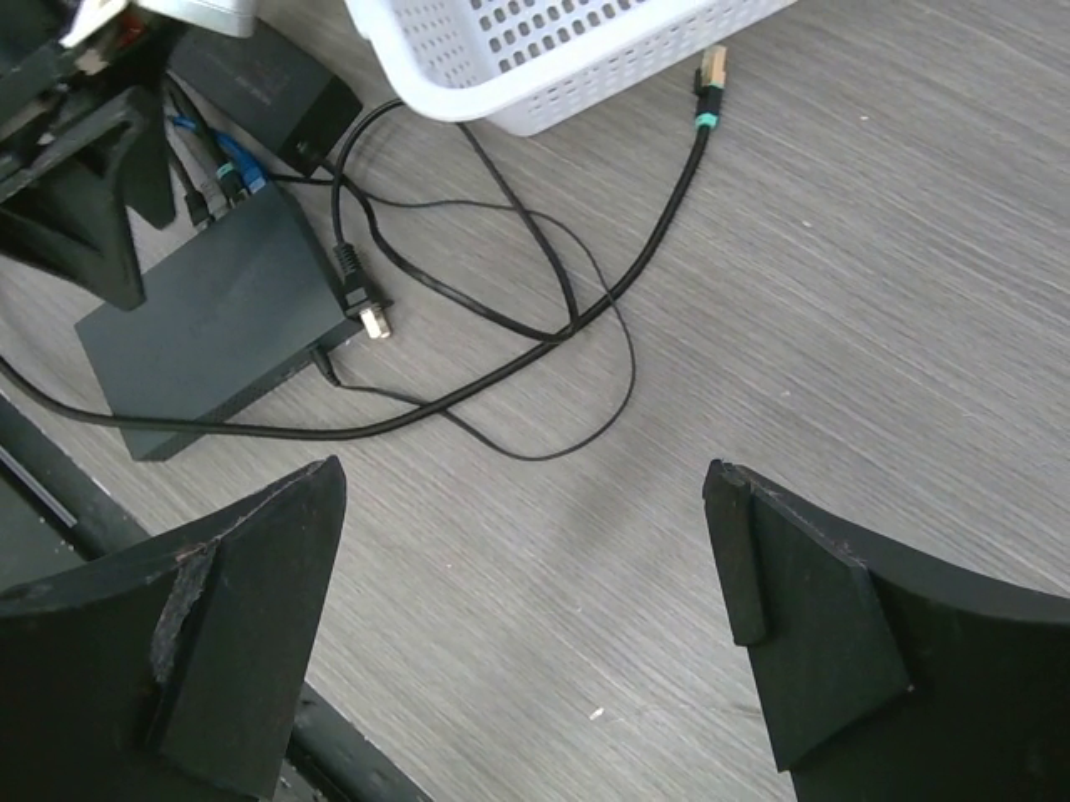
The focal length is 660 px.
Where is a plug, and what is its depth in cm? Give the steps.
Location: (365, 301)
Endpoints: (355, 250), (370, 336)
Apparent span = sqrt((370 - 355)^2 + (336 - 250)^2) = 87 px
Physical span ≈ 5.1 cm
Depth = focal length * physical span / apparent span = 660 * 5.1 / 87 = 38.7 cm
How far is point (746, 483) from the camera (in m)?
0.130
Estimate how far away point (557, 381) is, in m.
0.363
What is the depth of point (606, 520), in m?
0.351
